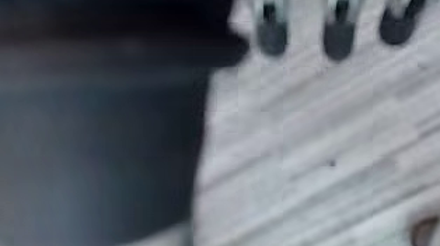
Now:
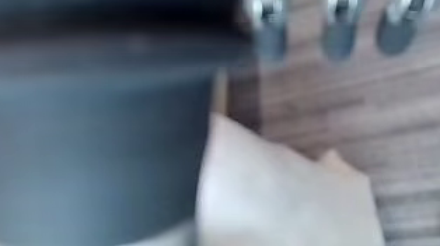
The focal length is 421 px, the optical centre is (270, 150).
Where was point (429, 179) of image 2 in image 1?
[237, 225]
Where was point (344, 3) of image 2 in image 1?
on the gripper
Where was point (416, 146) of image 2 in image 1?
[220, 198]
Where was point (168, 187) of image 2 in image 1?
on the gripper
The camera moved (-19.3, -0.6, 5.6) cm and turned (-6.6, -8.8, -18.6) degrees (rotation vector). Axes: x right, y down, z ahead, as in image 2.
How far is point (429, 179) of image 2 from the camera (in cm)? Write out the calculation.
Match in image 1: (237, 225)
Lens distortion: small
Without the rotation = (237, 225) rotated by (6.6, 8.8, 18.6) degrees = (287, 172)
Disparity in x = 287 - 429 = -142 px
Pixels from centre = 287 - 270 = 17 px
Depth = (focal length × move right - pixels from centre × move ahead) / disparity = (421 × (-19.3) - 17 × 5.6) / (-142) = (-8125.3 - 95.2) / (-142) = -8220.5 / (-142) = 57.9 cm
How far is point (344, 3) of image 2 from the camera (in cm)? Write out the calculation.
Match in image 1: it moves with the camera, so can't triangulate
Estimated depth ≈ 13.5 cm
